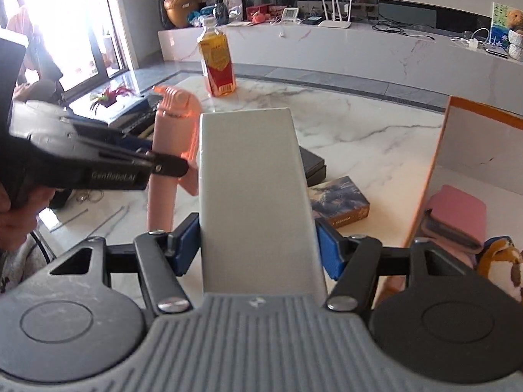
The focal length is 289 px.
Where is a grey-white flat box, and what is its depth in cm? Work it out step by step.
Position in the image: (254, 186)
Edge pixels: (200, 210), (310, 204)
Size in pixels = √((310 - 200)² + (210 - 204)²) = 110 px
Physical size ≈ 4.6 cm
Distance from the camera = focal length · physical size / size in pixels = 289 · 4.6 / 110 = 12.1 cm
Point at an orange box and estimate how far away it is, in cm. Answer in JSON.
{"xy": [502, 144], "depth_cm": 27.5}
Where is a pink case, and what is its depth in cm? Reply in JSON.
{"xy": [456, 213], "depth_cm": 24.7}
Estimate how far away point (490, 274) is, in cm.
17.0
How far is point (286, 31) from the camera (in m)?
1.746
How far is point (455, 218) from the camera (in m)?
0.238
